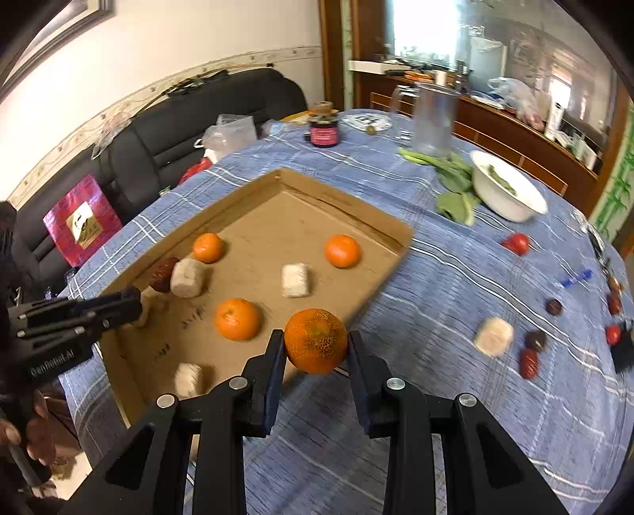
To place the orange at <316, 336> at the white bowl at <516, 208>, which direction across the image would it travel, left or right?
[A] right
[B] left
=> A
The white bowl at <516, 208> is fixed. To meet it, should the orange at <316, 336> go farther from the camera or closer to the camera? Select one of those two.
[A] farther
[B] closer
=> A
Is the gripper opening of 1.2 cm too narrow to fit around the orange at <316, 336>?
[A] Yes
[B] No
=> A
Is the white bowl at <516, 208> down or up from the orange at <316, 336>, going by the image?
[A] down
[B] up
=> B
